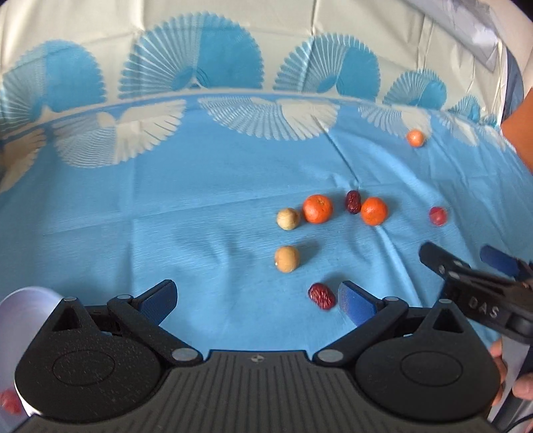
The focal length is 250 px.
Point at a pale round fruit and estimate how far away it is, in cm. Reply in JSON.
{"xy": [287, 218], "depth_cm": 27.3}
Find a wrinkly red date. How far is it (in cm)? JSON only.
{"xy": [322, 296], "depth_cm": 22.9}
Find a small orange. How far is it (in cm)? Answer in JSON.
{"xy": [415, 138], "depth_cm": 40.6}
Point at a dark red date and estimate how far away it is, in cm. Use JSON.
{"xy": [352, 201], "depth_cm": 30.8}
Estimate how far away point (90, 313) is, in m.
0.08
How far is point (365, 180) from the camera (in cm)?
34.5
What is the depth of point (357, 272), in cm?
26.1
